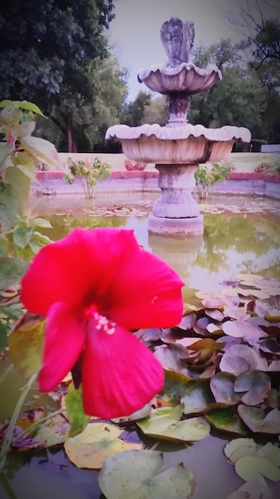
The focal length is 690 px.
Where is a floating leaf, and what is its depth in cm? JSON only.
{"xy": [96, 445], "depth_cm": 158.2}
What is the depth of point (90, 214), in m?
2.132
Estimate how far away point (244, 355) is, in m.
1.813
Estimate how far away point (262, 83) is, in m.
1.813
